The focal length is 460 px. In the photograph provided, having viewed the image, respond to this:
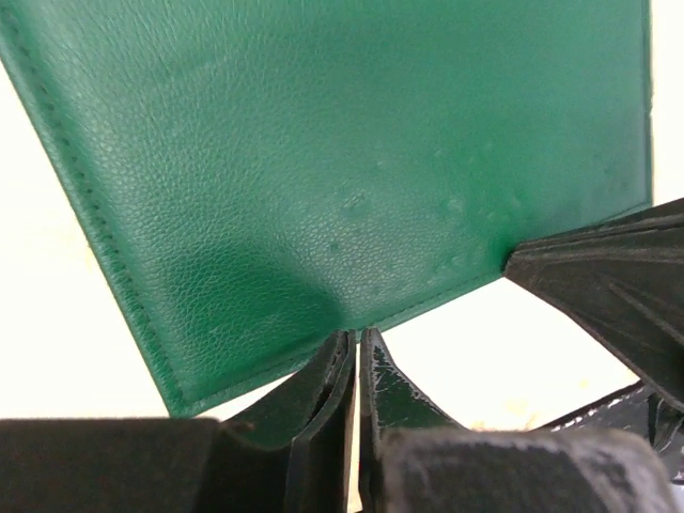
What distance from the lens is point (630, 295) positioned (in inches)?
5.68

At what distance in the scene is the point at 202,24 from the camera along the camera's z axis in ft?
0.399

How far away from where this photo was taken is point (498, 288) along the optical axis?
0.983 ft

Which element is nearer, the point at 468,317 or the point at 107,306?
the point at 107,306

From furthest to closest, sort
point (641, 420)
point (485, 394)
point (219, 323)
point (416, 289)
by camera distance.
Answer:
point (641, 420) > point (485, 394) > point (416, 289) > point (219, 323)

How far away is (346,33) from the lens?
0.136 m

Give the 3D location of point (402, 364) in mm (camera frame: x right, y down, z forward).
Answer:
(38, 68, 285)

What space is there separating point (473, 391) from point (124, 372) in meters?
0.217

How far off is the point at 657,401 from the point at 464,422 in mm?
209

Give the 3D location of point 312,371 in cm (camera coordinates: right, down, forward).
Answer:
(-0.6, 2.5, 10.3)

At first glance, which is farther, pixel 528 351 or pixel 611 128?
pixel 528 351

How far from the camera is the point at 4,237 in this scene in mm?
197

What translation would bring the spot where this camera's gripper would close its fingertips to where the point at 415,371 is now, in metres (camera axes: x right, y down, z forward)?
(0.042, 0.047, 0.142)

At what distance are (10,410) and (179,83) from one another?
0.177 m

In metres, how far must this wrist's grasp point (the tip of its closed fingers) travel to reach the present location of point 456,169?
0.069

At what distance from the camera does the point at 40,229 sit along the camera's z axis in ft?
0.658

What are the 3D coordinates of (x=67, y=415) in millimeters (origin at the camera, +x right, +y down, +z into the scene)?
(-126, 73, 221)

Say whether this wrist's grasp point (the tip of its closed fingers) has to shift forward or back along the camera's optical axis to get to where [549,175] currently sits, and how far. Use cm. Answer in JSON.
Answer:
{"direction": "forward", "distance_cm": 2.9}

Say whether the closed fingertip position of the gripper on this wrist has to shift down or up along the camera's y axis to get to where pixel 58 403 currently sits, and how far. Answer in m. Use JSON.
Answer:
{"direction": "down", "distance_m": 0.041}

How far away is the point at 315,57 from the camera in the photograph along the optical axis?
0.439ft

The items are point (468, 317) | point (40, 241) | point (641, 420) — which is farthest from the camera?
point (641, 420)

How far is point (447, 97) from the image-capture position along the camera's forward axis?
0.500 feet

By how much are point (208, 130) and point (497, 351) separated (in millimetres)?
254

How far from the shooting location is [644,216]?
0.467 feet

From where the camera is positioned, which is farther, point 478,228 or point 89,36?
point 478,228

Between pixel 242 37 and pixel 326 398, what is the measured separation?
0.316ft

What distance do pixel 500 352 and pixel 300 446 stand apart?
0.285m
